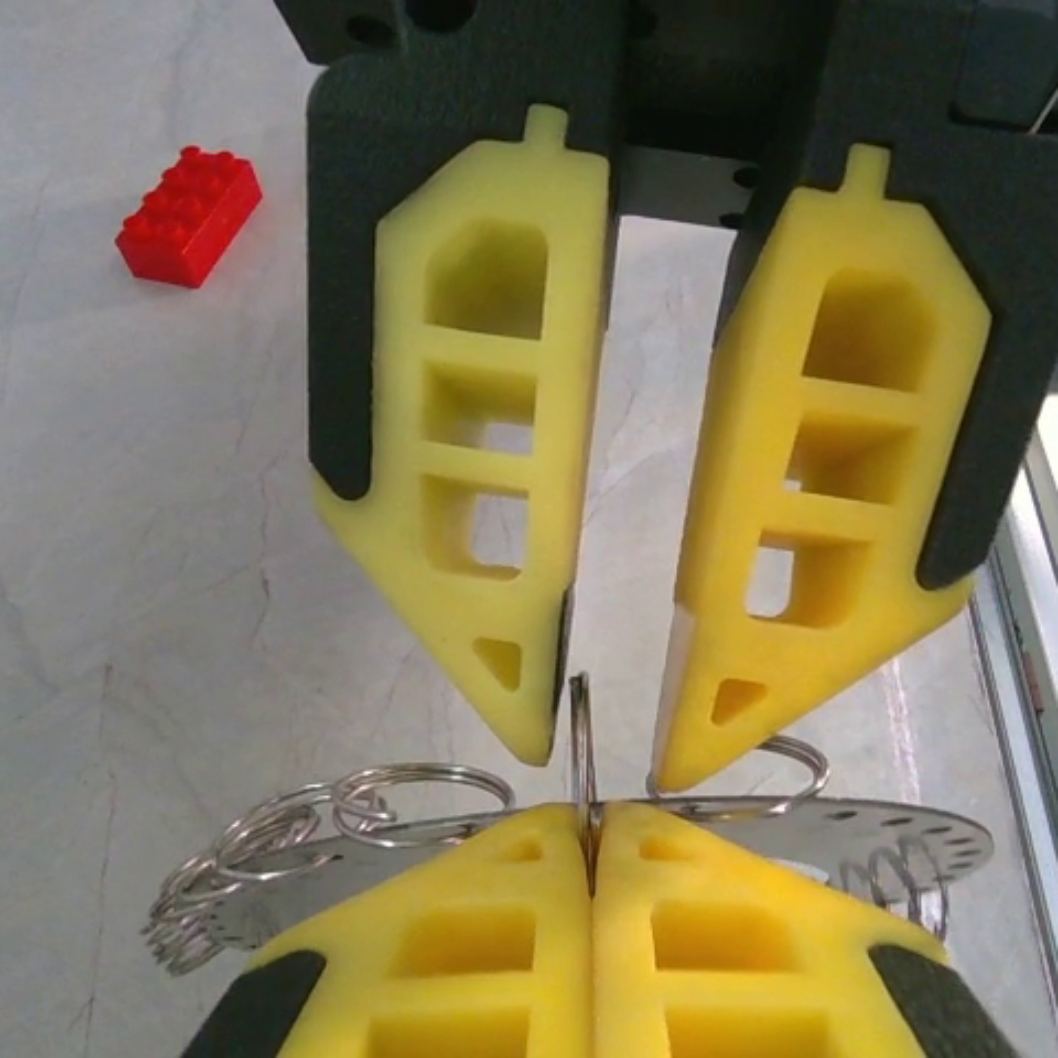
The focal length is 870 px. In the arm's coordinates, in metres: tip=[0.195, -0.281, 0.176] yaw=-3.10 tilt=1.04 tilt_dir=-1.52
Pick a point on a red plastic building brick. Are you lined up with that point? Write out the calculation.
Red plastic building brick: at (186, 221)
Going straight down, the gripper lands at: (604, 1002)
Gap right in the image ≈ -0.170 m
Gap up in the image ≈ 0.284 m
Image right, in the arm's axes = (cos(yaw), sin(yaw)) = (cos(-3.10), sin(-3.10)) = (-0.999, -0.042)
Image up, in the arm's axes = (-sin(yaw), cos(yaw)) = (0.042, -0.999)
Move = gap right × image right + gap up × image up = -0.170 × (-0.999, -0.042) + 0.284 × (0.042, -0.999) = (0.182, -0.277) m
Goal = tip + move = (0.195, -0.281) + (0.182, -0.277) = (0.377, -0.558) m
Length of the move = √(0.182² + (-0.277)²) = 0.331 m
Lined up (within 0.02 m)? 0.331 ≥ 0.02, so no
